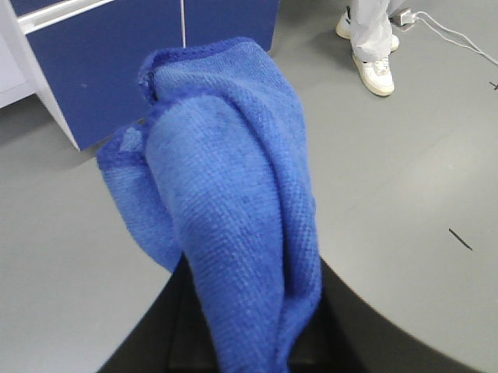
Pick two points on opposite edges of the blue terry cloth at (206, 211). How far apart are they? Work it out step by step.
Physical size ≈ 5.5 cm
Edges: (126, 222), (312, 198)
Size in pixels = √((312 - 126)² + (222 - 198)²) = 188 px
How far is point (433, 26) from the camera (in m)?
1.868
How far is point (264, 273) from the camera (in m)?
0.091
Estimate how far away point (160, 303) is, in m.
0.087
